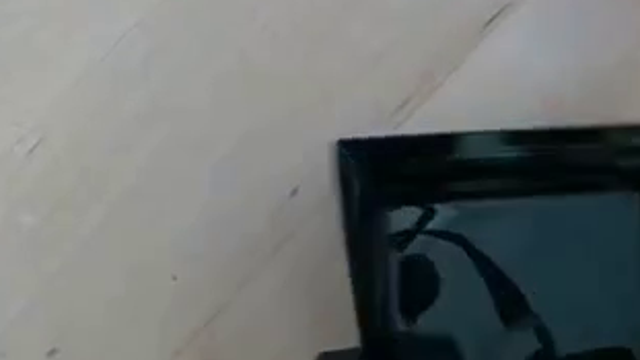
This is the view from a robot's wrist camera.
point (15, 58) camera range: 0.118 m.
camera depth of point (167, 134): 0.116 m.
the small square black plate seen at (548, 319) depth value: 0.104 m.
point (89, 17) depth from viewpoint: 0.119 m.
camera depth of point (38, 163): 0.115 m.
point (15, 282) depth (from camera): 0.111 m.
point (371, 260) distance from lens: 0.104 m.
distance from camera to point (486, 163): 0.104 m.
